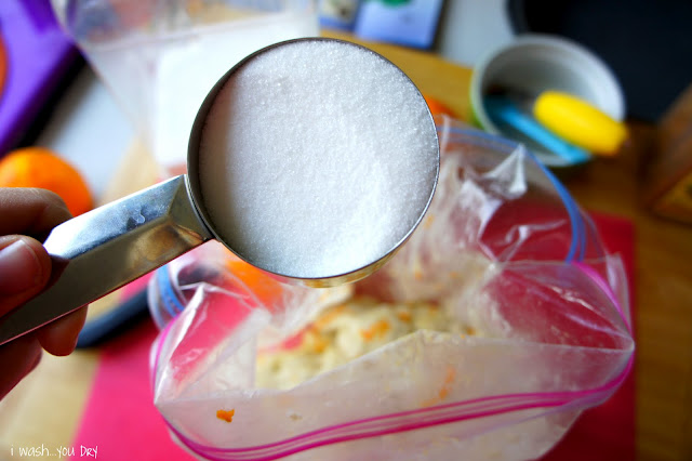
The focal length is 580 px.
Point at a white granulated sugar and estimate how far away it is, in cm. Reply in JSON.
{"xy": [316, 159], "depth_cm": 14.9}
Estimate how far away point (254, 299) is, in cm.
19.5
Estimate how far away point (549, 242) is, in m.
0.210
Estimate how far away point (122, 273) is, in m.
0.141
